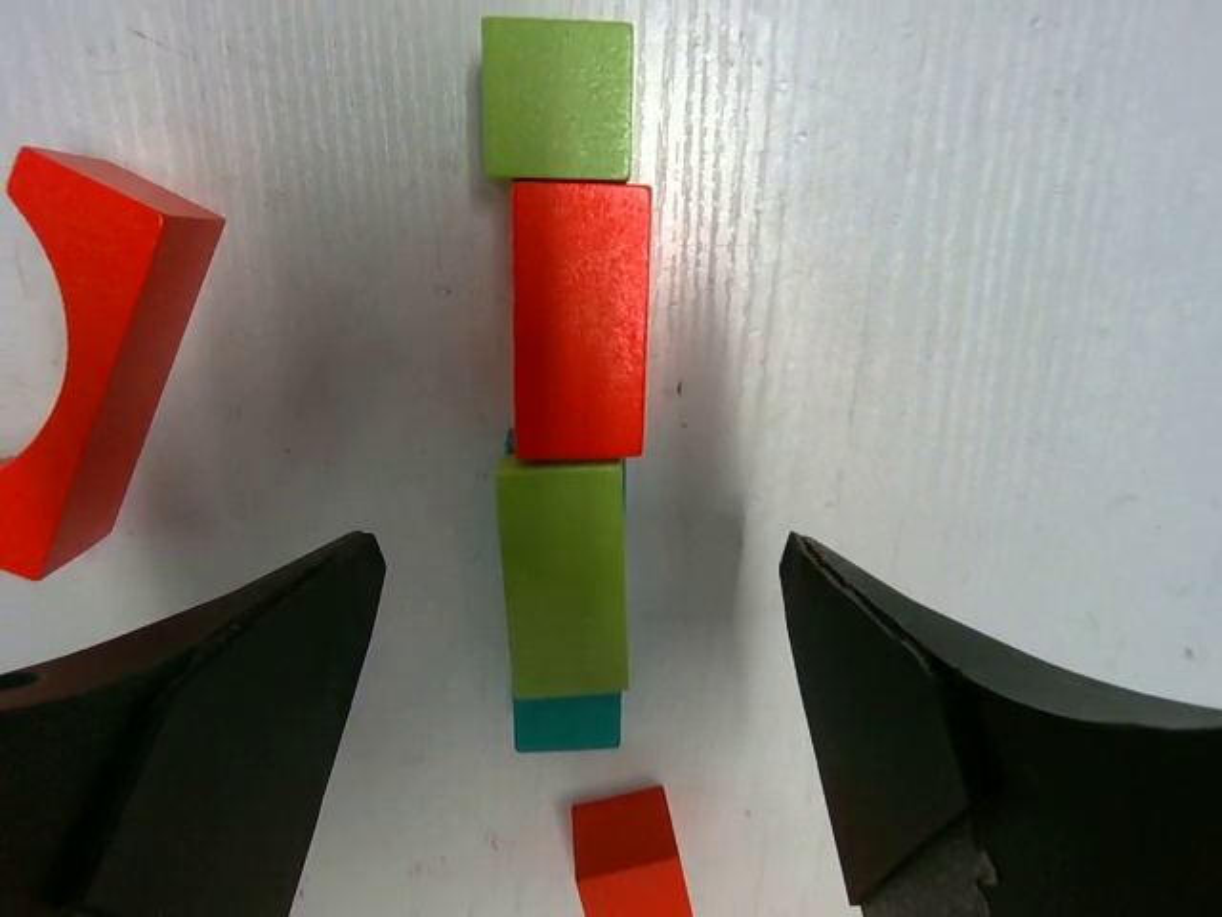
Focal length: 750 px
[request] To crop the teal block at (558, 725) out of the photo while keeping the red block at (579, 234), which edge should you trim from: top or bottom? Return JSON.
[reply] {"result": "bottom"}
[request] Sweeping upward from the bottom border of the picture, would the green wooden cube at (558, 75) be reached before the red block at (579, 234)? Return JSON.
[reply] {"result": "no"}
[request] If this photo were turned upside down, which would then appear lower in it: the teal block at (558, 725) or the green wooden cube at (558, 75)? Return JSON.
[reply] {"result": "the green wooden cube"}
